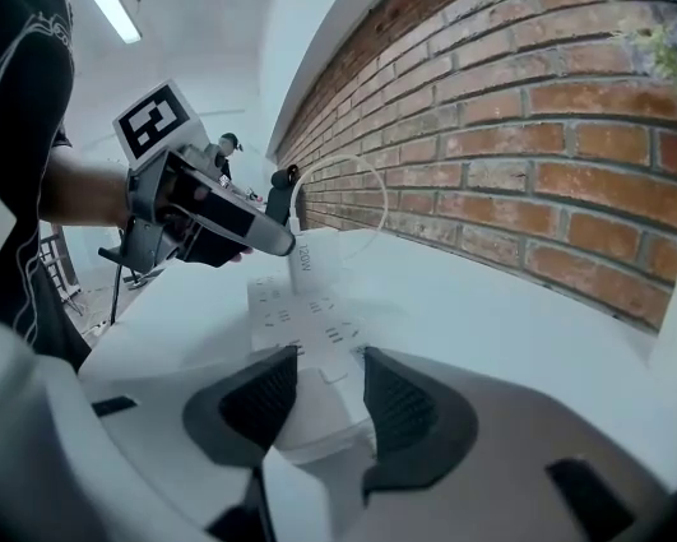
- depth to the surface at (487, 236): 0.29 m
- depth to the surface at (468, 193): 0.30 m
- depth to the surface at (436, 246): 0.41 m
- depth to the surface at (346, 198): 0.76 m
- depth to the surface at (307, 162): 1.11 m
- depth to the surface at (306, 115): 0.95 m
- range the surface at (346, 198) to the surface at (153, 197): 0.72 m
